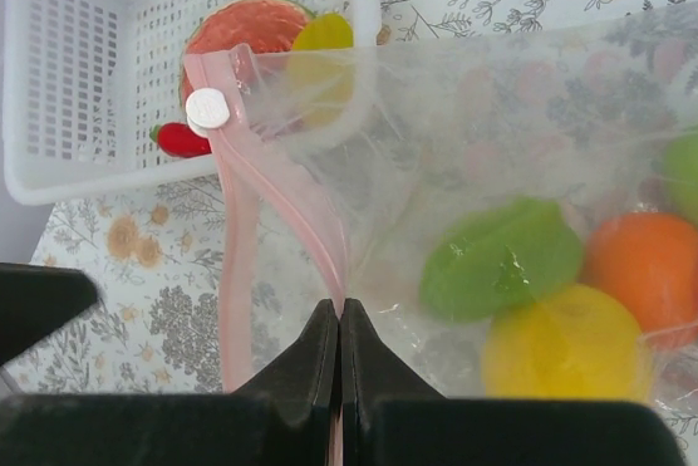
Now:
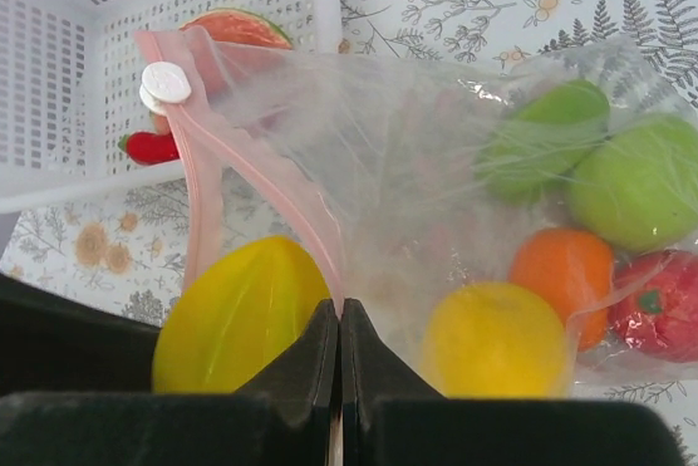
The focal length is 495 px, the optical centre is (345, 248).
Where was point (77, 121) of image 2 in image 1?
[108, 111]
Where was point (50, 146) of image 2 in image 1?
[81, 137]
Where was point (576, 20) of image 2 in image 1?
[646, 1]
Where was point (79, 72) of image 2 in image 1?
[111, 60]
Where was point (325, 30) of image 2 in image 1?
[363, 19]
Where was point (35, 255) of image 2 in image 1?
[69, 246]
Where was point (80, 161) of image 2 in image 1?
[111, 152]
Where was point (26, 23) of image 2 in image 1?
[59, 11]
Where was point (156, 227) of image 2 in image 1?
[186, 221]
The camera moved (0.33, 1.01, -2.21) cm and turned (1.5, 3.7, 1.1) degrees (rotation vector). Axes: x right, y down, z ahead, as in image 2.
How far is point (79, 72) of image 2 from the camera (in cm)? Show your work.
Same point in image 1: (111, 60)
Lens distortion: small
Without the rotation = (111, 60) rotated by (-1.5, -3.7, -1.1) degrees = (70, 74)
Disparity in x = 70 - 79 = -9 px, too small to triangulate
Depth ≈ 50.3 cm
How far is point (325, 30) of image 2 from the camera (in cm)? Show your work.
Same point in image 1: (363, 19)
Lens distortion: small
Without the rotation = (363, 19) rotated by (-1.5, -3.7, -1.1) degrees = (327, 35)
Disparity in y = 35 - 30 = 5 px, too small to triangulate
Depth ≈ 30.3 cm
